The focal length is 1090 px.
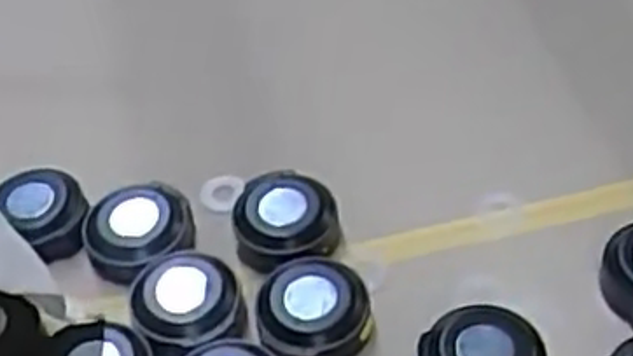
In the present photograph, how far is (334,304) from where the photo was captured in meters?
0.276

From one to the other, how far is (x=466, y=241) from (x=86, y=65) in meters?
0.478

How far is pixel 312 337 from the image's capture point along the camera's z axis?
0.896 feet

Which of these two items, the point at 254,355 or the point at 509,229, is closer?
the point at 254,355

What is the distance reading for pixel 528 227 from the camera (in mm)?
306

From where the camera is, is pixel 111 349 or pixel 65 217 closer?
pixel 111 349

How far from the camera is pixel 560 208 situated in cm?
30.7

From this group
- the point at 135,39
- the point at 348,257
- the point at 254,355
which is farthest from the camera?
the point at 135,39

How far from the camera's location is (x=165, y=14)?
66.0 cm

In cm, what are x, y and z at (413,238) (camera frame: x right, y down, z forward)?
(2.7, 1.7, 30.8)

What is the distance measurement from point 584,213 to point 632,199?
0.015 meters

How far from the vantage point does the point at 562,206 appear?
30.7 cm

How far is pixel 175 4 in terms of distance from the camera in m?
0.646

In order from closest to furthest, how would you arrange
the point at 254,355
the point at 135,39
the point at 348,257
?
the point at 254,355
the point at 348,257
the point at 135,39

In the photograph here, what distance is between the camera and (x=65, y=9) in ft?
2.159

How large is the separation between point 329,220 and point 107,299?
0.064 metres

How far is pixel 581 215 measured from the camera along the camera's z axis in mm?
307

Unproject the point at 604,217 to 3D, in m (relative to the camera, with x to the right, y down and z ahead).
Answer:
(0.080, 0.011, 0.305)

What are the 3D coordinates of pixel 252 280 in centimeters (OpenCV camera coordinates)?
(-1.8, 2.8, 30.0)

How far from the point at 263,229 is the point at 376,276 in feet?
0.111

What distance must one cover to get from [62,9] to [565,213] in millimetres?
433

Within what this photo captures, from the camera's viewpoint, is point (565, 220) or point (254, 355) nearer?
point (254, 355)

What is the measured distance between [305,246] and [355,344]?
0.034m
